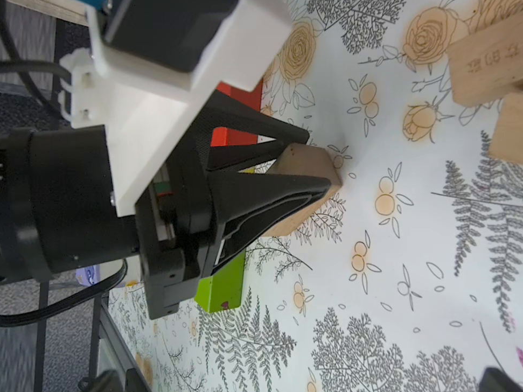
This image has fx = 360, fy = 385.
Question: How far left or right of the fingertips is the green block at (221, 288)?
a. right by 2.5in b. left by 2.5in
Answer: b

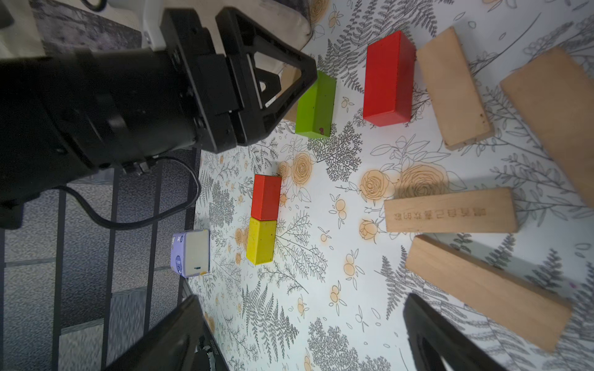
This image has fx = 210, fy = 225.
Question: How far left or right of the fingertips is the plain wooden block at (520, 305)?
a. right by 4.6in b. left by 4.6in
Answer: a

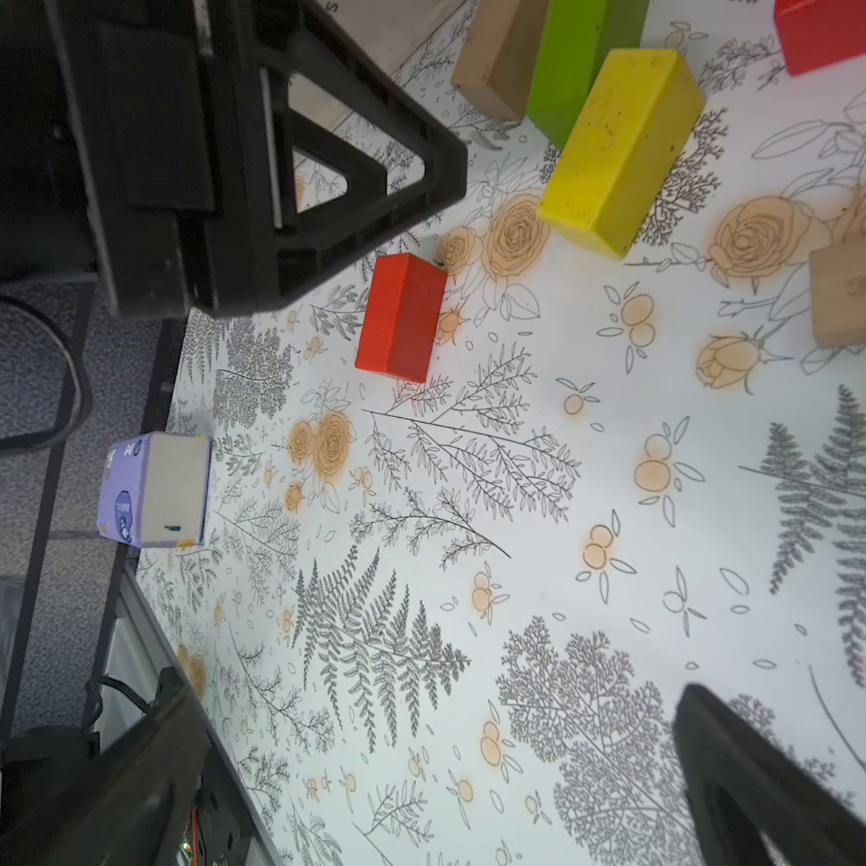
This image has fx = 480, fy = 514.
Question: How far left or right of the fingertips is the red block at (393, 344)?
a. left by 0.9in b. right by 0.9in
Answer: a

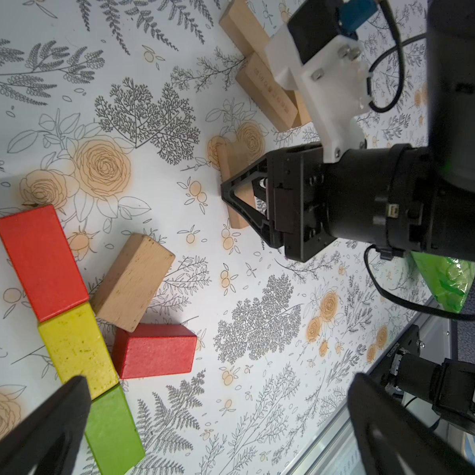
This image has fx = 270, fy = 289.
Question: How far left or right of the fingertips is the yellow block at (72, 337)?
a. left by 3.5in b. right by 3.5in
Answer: a

